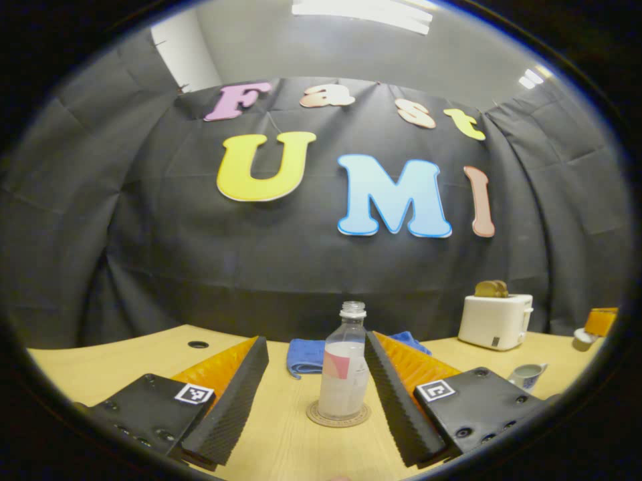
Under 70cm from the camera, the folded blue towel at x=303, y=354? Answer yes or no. yes
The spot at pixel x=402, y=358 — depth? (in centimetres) about 9.8cm
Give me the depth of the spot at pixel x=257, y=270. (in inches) about 23.1in
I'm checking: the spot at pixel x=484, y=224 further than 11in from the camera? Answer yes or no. yes
